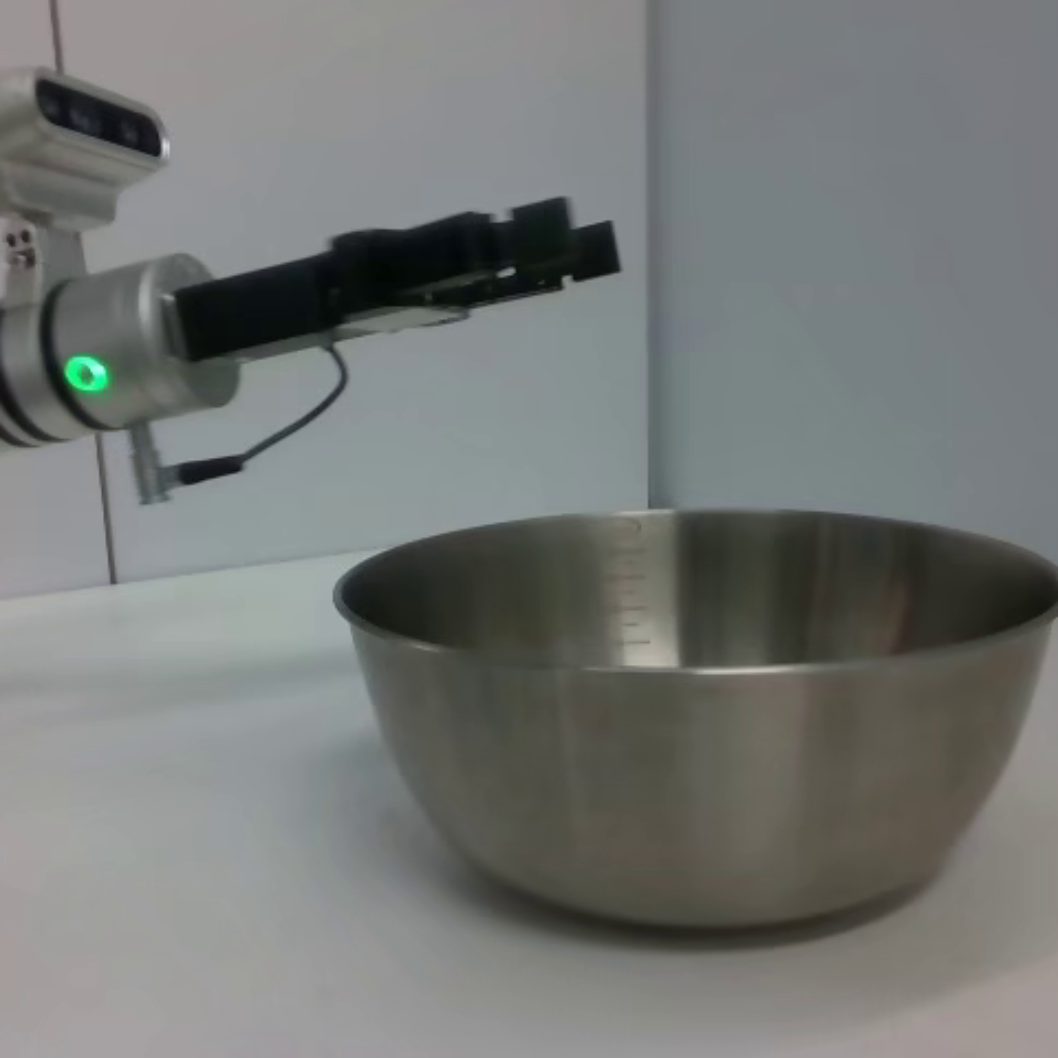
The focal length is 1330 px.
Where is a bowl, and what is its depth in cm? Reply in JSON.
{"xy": [671, 717], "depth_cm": 32.2}
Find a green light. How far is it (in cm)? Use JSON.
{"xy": [87, 373], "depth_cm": 48.1}
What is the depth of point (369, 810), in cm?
47.0
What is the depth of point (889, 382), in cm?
79.3
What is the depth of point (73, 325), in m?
0.48
